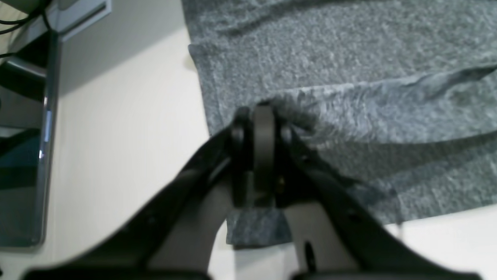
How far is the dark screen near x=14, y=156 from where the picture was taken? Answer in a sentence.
The camera's distance to the dark screen near x=14, y=156 comes out to 15.9 inches.

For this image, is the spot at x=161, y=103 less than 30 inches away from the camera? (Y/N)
Y

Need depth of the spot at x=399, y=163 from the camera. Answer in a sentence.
Looking through the camera, the spot at x=399, y=163 is about 6.8 inches away.

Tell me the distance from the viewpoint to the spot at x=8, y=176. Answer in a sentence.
The camera is separated from the spot at x=8, y=176 by 15.8 inches.

